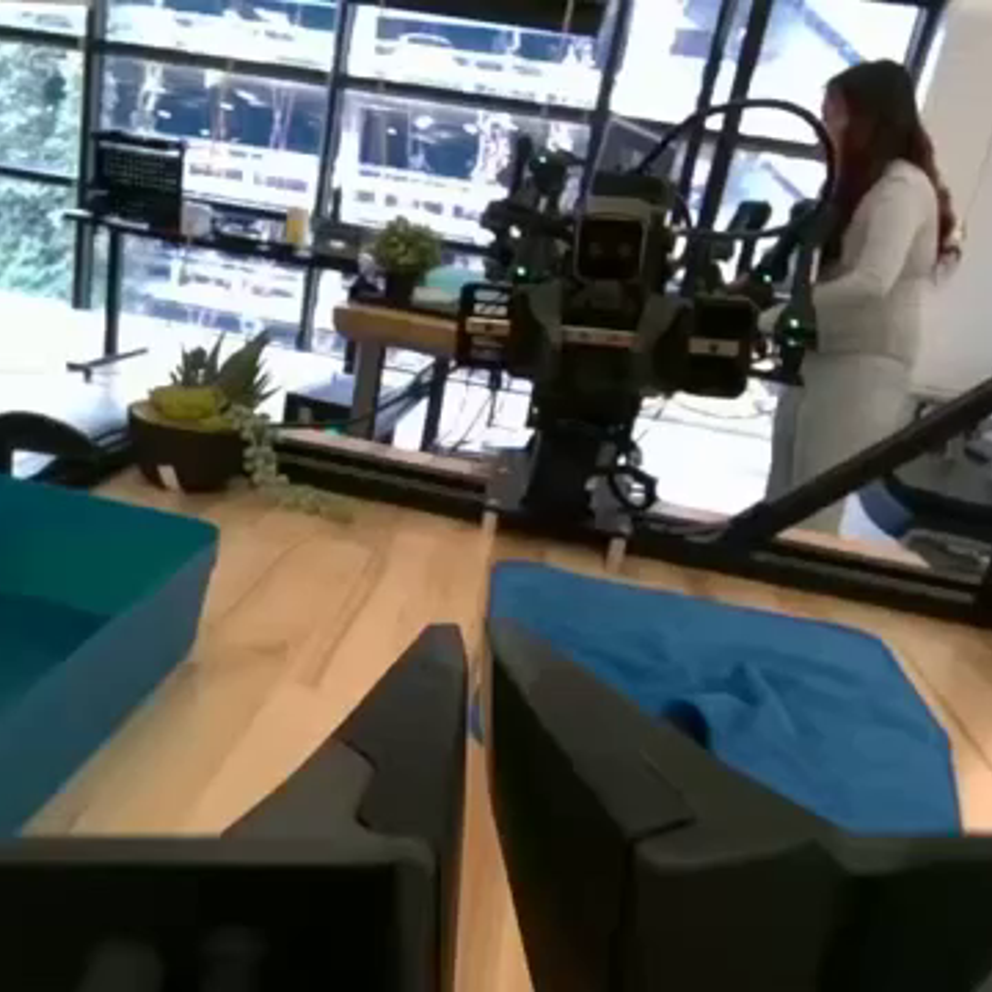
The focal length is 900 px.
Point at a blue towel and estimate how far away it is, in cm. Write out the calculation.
Location: (789, 693)
Edge pixels: (554, 567), (956, 786)
Size in the image = √((956 - 554)² + (786 - 567)²) = 458 px
True size ≈ 28.6 cm
Distance = focal length × true size / size in the image = 900 × 28.6 / 458 = 56.2 cm
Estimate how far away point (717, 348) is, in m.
0.554
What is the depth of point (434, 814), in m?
0.061
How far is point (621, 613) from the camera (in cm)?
61.8
